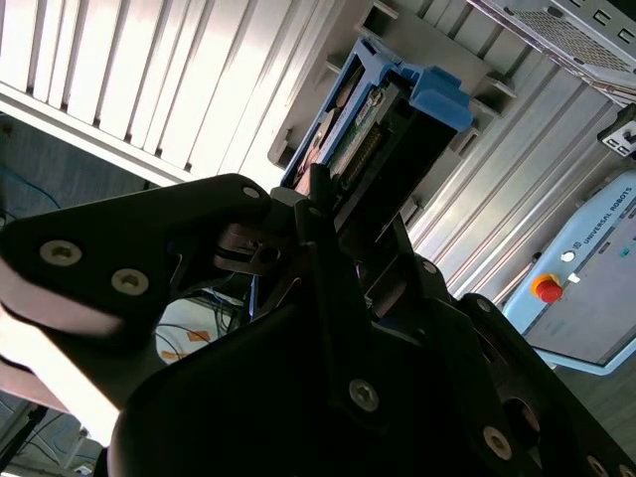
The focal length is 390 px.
1. what is distance of the surface at (85,240) to the camera
In cm, please.
Estimated at 7.4 centimeters.
2. Is the surface at (608,54) nearer to the point the photo was taken from than the surface at (542,86)?
Yes
3. Work out whether the surface at (44,21) or the surface at (469,250) is the more distant one.
My answer is the surface at (469,250).
4. Depth of the surface at (18,139) from the viewer in cm?
136.7 centimeters or so.
5. How far from the camera would you say the surface at (526,138) is in cm?
Close to 46.3 centimeters.
6. How far is the surface at (469,250) located from the surface at (44,21) in cm?
The distance is about 58.1 centimeters.
